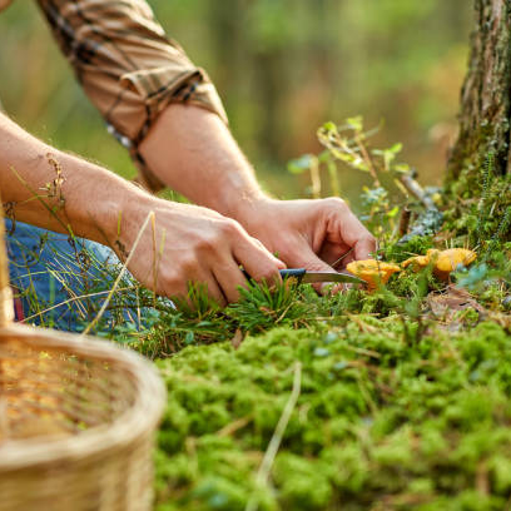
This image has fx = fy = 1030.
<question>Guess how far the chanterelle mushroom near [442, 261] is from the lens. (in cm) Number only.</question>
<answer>92.8</answer>
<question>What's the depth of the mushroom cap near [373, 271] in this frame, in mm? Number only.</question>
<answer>921</answer>
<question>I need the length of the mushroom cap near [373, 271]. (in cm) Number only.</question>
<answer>4.8</answer>
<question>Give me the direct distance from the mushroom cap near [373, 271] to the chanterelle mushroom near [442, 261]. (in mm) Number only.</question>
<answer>64</answer>
